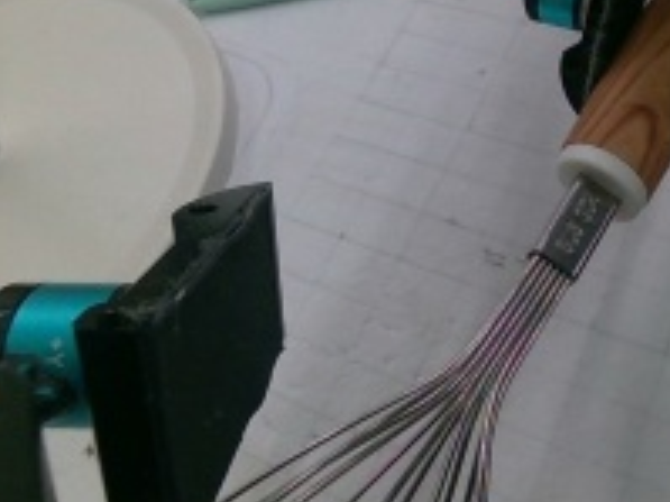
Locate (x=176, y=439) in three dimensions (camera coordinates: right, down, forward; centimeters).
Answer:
(-1.5, 1.9, 7.8)

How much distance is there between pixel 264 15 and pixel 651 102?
23.0cm

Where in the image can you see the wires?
(452, 416)

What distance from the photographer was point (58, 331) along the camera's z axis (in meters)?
0.082

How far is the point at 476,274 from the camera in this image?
0.247m

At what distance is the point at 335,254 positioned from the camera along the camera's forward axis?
0.266 m

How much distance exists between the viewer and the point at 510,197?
0.843 ft

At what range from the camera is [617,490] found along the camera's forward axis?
205 mm

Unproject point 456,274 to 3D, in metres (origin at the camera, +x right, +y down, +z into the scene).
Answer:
(0.042, 0.008, 0.249)

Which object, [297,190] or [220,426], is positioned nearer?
[220,426]

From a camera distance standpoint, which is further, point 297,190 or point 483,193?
point 297,190

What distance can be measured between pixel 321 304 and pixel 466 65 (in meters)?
0.114

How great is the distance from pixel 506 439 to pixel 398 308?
56 millimetres

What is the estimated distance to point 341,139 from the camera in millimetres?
288

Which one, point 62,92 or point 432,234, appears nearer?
point 432,234

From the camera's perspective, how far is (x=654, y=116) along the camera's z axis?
136 mm

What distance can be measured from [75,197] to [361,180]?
10.9 cm

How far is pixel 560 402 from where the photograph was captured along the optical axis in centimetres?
22.0
